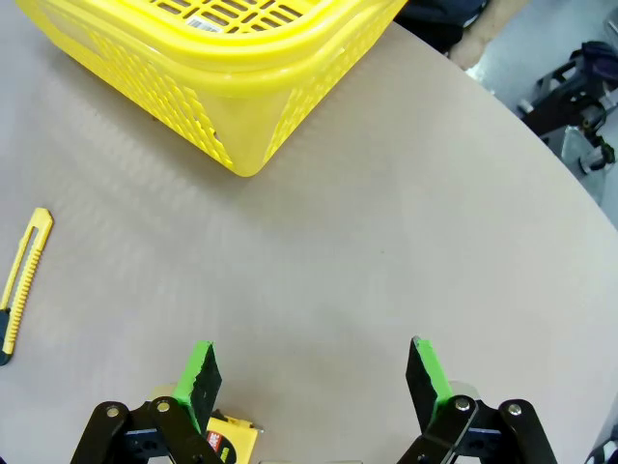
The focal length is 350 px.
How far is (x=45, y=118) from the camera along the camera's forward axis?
0.824ft

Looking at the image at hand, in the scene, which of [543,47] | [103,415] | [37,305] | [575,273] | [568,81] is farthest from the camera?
[543,47]

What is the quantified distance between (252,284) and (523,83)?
197.9cm

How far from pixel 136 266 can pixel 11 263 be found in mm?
129

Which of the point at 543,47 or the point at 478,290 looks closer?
the point at 478,290

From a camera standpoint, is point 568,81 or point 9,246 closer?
point 9,246

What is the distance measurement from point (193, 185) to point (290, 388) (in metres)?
0.169

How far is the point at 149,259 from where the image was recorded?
24.4 cm

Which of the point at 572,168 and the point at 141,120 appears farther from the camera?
the point at 572,168

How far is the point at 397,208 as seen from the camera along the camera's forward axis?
0.278 meters

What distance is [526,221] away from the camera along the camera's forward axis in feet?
0.970

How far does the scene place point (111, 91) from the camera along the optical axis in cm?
26.5

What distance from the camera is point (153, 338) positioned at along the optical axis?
0.767ft

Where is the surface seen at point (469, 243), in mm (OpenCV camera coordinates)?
(139, 2, 282)

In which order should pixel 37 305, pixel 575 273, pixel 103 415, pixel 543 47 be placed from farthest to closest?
pixel 543 47, pixel 575 273, pixel 37 305, pixel 103 415

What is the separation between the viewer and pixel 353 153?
0.282 metres

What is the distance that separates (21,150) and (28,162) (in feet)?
0.065

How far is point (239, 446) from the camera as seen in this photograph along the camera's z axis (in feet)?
0.685

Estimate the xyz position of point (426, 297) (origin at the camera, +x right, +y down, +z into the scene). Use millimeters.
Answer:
(94, 45, 268)

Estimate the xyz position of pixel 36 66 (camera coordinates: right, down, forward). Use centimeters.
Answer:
(-29.2, -18.7, 25.9)

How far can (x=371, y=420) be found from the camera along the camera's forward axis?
0.799 feet

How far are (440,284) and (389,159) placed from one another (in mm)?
112

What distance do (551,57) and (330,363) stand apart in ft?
8.014
